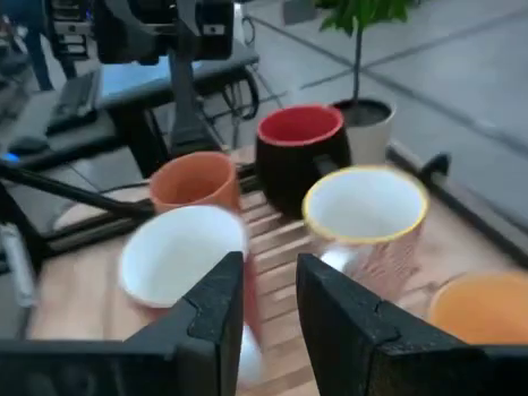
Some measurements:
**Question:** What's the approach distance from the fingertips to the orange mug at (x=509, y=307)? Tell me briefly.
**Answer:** 76 mm in the pointing direction.

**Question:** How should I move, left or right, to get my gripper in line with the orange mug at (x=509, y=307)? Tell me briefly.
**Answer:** Right for the orange mug at (x=509, y=307).

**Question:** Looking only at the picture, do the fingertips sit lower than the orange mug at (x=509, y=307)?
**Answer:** No.

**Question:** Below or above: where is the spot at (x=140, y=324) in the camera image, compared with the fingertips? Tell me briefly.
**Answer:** The spot at (x=140, y=324) appears below the fingertips in the camera image.

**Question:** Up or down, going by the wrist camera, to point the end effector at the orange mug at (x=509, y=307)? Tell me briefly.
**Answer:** Down in the wrist-cam view.

